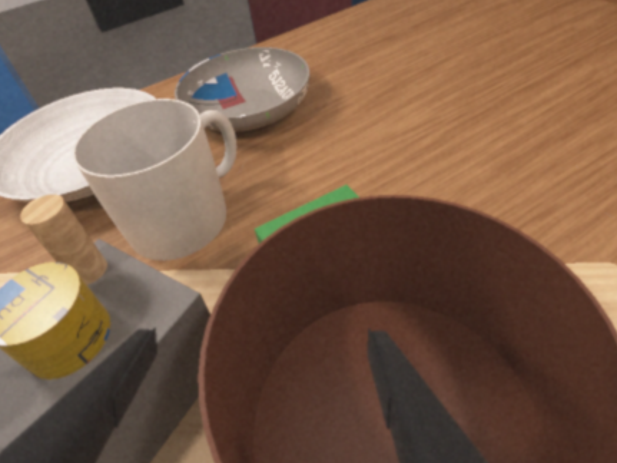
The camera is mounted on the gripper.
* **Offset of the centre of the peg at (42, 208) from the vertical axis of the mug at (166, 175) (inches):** 4.1
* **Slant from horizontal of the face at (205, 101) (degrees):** 28
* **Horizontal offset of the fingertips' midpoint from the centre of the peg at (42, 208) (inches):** 5.9
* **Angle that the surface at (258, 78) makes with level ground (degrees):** 28
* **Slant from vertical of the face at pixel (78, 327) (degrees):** 0
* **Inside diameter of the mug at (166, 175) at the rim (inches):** 3.5
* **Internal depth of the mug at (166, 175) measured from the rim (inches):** 3.5
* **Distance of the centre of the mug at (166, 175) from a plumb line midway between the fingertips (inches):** 8.7
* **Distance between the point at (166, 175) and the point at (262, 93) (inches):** 9.4
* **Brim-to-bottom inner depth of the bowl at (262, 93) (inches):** 1.4
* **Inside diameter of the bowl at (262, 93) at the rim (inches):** 5.5
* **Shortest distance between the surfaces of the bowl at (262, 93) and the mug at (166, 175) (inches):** 1.6
